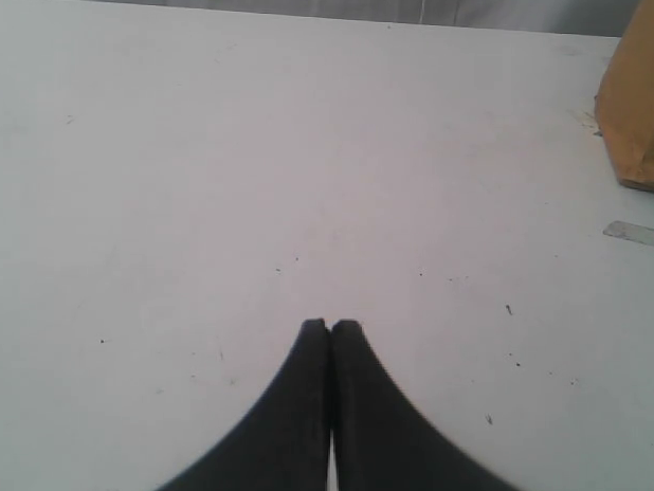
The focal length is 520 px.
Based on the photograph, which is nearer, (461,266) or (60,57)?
(461,266)

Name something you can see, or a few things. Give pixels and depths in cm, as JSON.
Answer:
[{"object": "tape scrap", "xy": [634, 232], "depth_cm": 38.0}]

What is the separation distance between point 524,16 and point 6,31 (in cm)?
67.3

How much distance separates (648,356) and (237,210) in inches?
10.57

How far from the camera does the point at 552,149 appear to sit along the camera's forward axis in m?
0.46

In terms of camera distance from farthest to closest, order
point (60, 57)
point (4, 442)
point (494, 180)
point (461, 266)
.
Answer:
1. point (60, 57)
2. point (494, 180)
3. point (461, 266)
4. point (4, 442)

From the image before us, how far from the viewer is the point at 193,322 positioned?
296 millimetres

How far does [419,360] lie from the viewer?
28.4cm

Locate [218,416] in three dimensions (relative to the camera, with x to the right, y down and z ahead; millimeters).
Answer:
(-52, 81, 254)

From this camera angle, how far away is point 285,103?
0.50 m

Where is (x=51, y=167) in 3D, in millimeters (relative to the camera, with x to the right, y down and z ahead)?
(-212, -60, 400)

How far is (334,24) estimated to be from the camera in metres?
0.66

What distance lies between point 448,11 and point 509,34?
0.430 ft

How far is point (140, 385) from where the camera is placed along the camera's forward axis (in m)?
0.27

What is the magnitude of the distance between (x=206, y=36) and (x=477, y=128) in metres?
0.34

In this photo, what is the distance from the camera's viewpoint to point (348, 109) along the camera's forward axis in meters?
0.49

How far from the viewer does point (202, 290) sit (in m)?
0.31

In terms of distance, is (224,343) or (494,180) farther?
(494,180)
